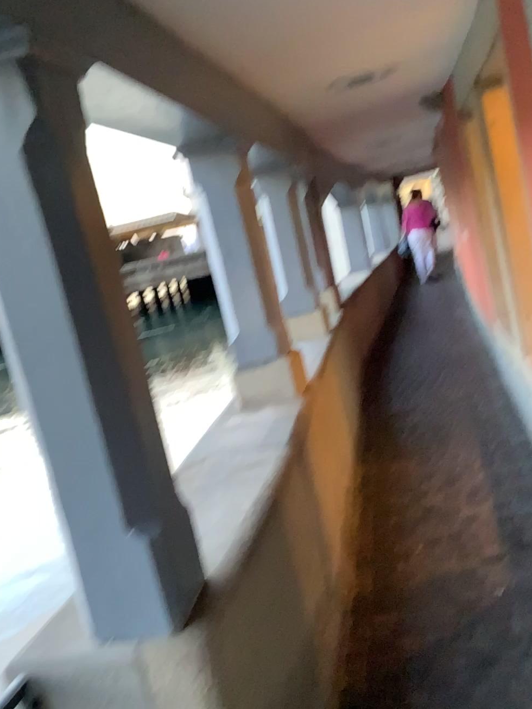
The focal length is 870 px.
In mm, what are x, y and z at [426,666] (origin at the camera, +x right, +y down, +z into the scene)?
(501, 971, 2652)

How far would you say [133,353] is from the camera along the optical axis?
5.59 ft

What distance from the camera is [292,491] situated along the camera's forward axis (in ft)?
8.32

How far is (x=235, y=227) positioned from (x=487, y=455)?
5.83ft

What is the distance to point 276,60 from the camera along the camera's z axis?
3.45 m

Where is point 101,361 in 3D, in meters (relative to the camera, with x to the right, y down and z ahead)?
(-0.31, 0.01, 1.65)

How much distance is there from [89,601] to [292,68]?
2.64 metres

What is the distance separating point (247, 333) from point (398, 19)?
1.40m

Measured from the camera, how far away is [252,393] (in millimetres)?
3627

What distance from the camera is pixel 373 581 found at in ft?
10.9

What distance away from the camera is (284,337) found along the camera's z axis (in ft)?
12.4

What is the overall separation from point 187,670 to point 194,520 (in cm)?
58

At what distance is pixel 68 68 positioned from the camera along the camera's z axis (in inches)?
65.8

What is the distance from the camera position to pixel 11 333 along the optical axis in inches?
65.7

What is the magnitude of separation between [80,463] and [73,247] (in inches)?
16.4

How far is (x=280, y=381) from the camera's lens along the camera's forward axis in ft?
12.1

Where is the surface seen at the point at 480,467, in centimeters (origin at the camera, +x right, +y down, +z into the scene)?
(106, 56, 426)
